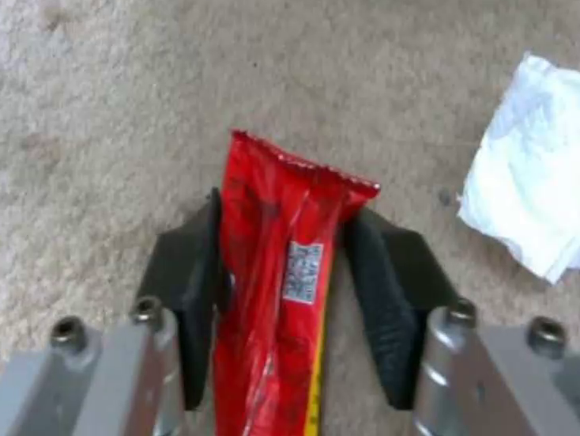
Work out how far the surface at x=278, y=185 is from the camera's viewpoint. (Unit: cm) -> 12.1 cm.
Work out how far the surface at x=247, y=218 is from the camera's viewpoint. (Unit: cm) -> 12.1 cm.
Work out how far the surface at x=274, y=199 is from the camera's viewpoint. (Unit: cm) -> 12.1 cm.
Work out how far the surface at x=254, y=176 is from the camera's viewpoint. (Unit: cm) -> 12.3 cm.
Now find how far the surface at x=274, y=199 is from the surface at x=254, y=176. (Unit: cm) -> About 0.9 cm, straight-line.
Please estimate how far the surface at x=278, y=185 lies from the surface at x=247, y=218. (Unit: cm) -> About 1.2 cm apart.
